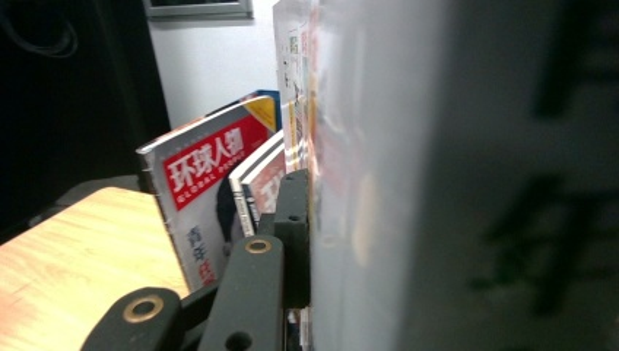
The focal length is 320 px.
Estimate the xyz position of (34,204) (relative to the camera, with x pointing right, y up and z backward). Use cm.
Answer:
(-130.2, -13.5, -149.4)

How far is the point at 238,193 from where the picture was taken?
23.8 cm

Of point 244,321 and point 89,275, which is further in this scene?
point 89,275

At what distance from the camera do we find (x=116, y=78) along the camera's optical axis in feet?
4.853

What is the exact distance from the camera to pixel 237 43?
1.554m

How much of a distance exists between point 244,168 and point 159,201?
0.273ft

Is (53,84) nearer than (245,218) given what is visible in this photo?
No

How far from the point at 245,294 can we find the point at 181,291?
469mm

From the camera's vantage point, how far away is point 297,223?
0.092 metres

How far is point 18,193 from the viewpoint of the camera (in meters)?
1.416

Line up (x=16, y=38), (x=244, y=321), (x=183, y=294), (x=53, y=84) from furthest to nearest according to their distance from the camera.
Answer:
1. (x=53, y=84)
2. (x=16, y=38)
3. (x=183, y=294)
4. (x=244, y=321)

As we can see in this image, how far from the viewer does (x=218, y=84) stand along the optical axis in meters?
1.696

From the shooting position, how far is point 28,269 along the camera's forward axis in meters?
0.527

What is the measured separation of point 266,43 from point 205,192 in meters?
1.360

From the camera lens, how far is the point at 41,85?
1.385m

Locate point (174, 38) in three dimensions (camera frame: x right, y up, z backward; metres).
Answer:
(-0.700, 0.714, -1.649)

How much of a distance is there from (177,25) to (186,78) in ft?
0.868
